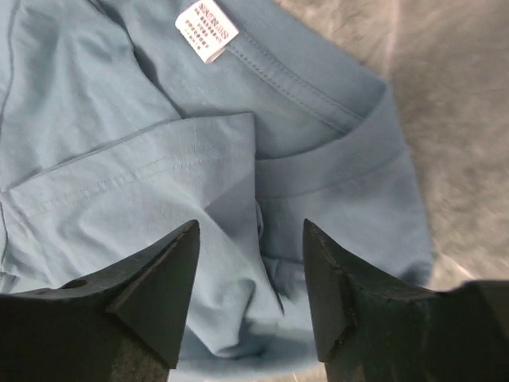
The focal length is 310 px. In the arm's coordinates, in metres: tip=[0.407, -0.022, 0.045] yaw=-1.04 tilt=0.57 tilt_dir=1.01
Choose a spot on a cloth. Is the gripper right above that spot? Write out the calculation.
Cloth: at (131, 139)
Going straight down, the gripper lands at: (268, 202)
Offset right in the image ~ -0.083 m
Offset up in the image ~ 0.032 m
Image right, in the arm's axes = (cos(yaw), sin(yaw)) = (cos(-1.04), sin(-1.04)) = (0.506, -0.862)
Image up, in the arm's axes = (-sin(yaw), cos(yaw)) = (0.862, 0.506)
Move = offset right * image right + offset up * image up = -0.083 * (0.506, -0.862) + 0.032 * (0.862, 0.506) = (-0.014, 0.088) m
Goal = tip + move = (0.407, -0.022) + (-0.014, 0.088) = (0.393, 0.066) m
Distance to move = sqrt((-0.014)**2 + 0.088**2) = 0.089 m
Lined up (within 0.02 m)? 0.089 >= 0.02, so no
